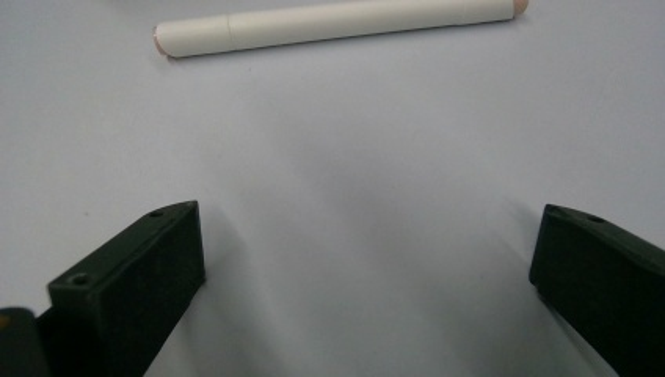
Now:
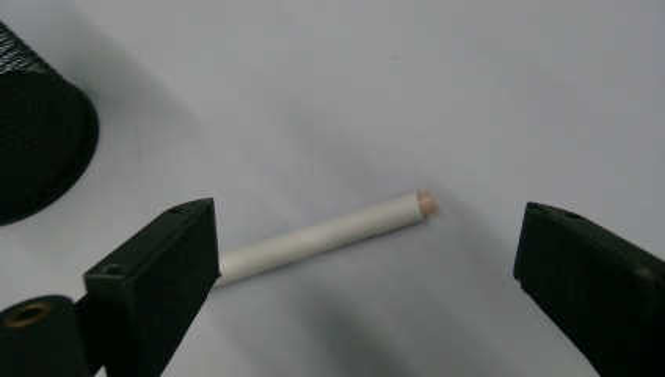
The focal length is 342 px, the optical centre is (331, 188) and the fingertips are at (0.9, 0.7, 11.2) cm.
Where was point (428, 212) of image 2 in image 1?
[519, 12]
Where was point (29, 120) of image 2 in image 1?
out of view
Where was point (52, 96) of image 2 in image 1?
out of view
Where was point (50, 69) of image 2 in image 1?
out of view
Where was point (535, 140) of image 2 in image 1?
out of view
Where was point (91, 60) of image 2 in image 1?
out of view
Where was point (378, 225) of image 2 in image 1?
[465, 13]
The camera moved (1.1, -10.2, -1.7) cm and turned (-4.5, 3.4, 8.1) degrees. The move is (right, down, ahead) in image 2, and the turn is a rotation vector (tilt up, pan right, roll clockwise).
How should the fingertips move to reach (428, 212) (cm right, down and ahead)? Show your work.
Match in image 1: (519, 12)
Lens distortion: small
With the camera's turn undone = (519, 12) rotated by (4.5, -3.4, -8.1) degrees = (473, -42)
Shift in y = -42 - 212 = -254 px
Pixels from centre = -42 - 188 = -230 px
Depth = (focal length · move down - pixels from centre · move ahead) / shift = (342 · (-10.2) - (-230) · (-1.7)) / (-254) = (-3488.4 - 391) / (-254) = -3879.4 / (-254) = 15.3 cm
Right of the camera = (x - centre x) · depth / focal length = (428 - 331) · 15.3 / 342 = 4.3 cm
Down from the camera = (y - centre y) · depth / focal length = (212 - 188) · 15.3 / 342 = 1.1 cm
From the fingertips = (right, down, depth) - fingertips = (4.3, 1.1, 15.3) - (0.9, 0.7, 11.2) = (3.4, 0.4, 4.1) cm
Would the fingertips close on that exact spot? no
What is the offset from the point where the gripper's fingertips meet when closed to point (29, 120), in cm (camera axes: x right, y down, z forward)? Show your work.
Match in image 1: out of view, so can't triangulate
Depth by eye ≈ 14.3 cm
Right of the camera ≈ -12.8 cm
Down from the camera ≈ -2.9 cm
From the fingertips = (right, down, depth) - fingertips = (-12.8, -2.9, 14.3) - (0.9, 0.7, 11.2) = (-13.7, -3.6, 3.1) cm
Would the fingertips close on that exact spot? no
